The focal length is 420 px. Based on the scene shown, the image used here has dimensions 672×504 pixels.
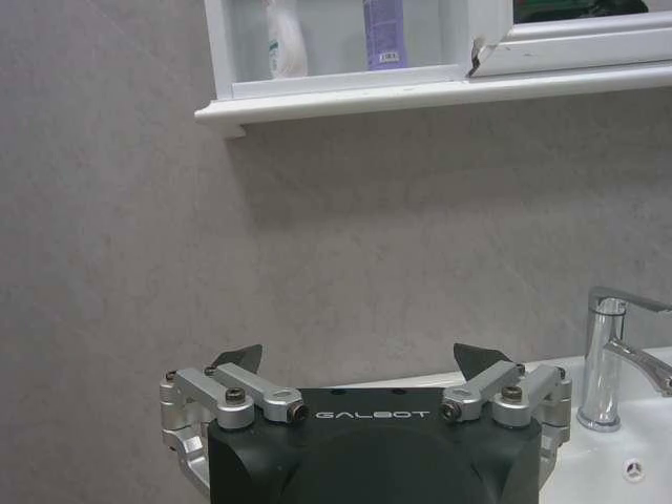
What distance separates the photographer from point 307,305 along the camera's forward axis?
0.591 meters

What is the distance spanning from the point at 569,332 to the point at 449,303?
192mm

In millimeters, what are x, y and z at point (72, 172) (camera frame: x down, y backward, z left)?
(-116, -556, 363)

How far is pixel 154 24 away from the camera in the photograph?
53.5 centimetres

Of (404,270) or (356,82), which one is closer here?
(356,82)

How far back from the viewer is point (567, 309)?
2.021 ft

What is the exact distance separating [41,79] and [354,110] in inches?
16.62

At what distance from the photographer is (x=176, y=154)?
55.6cm

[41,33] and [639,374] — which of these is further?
[639,374]

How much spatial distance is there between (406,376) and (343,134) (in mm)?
358

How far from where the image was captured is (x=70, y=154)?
1.814 feet

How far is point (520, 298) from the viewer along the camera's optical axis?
0.608 metres

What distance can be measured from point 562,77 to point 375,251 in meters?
0.300

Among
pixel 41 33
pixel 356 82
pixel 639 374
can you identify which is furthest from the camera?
pixel 639 374

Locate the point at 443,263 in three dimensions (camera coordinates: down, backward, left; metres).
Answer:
(0.007, -0.592, -0.146)

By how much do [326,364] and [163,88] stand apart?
440 millimetres

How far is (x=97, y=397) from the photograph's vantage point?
1.976 feet

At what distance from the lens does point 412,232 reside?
0.583 metres

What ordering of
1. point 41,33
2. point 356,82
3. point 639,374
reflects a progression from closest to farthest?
point 356,82 → point 41,33 → point 639,374

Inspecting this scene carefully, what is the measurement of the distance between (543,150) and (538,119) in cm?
4.3

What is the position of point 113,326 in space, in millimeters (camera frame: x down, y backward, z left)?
(96, -587, 323)

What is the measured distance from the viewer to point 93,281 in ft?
1.895

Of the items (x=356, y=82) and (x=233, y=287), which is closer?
(x=356, y=82)
